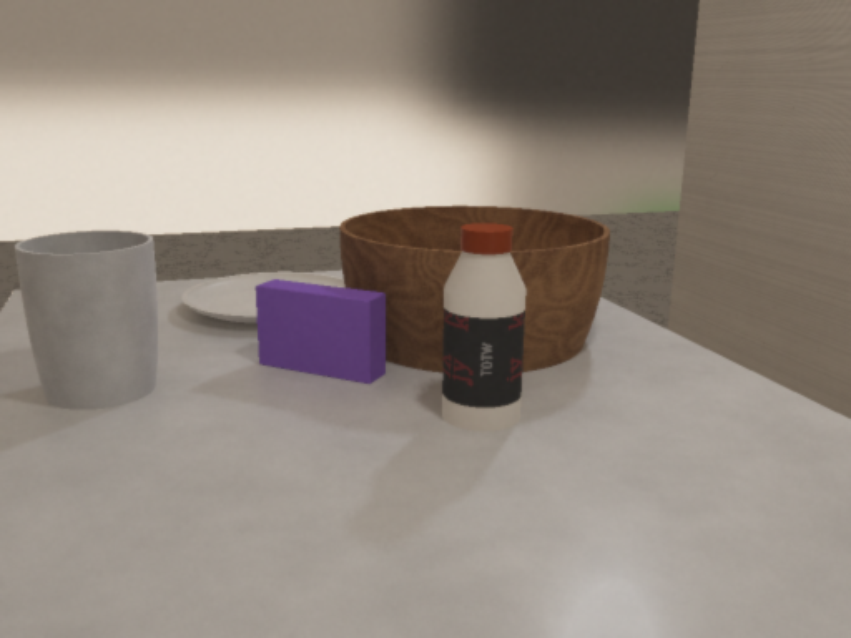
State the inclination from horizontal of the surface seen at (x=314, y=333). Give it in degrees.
90

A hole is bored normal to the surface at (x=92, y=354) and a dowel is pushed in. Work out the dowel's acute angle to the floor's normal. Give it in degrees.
85

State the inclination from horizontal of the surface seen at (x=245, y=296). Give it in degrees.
2

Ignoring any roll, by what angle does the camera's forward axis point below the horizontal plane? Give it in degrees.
16

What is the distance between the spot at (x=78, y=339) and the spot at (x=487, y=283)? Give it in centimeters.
24.8

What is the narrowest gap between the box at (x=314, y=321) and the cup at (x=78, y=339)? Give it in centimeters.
6.8

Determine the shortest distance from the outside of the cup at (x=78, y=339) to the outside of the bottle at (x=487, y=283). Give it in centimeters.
18.8

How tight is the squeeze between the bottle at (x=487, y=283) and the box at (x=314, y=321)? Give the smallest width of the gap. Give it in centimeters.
6.4

